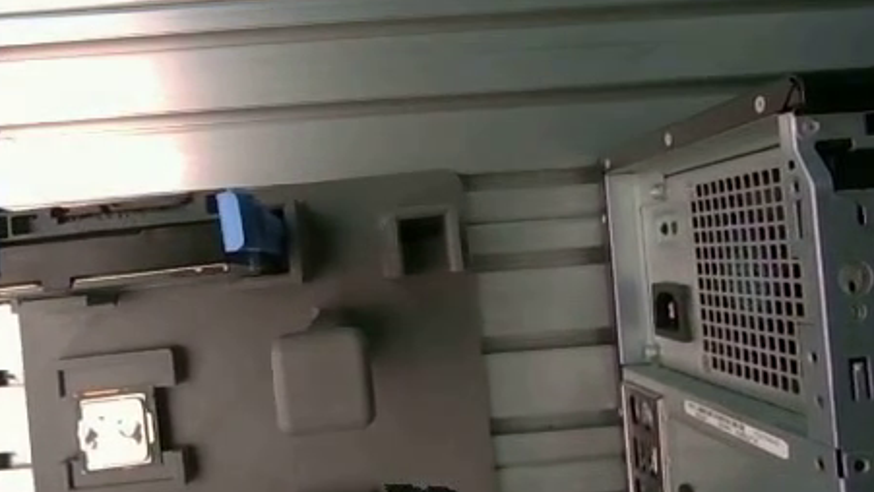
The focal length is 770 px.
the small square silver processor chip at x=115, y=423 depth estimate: 35.1 centimetres
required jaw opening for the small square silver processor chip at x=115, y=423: 3.5 centimetres
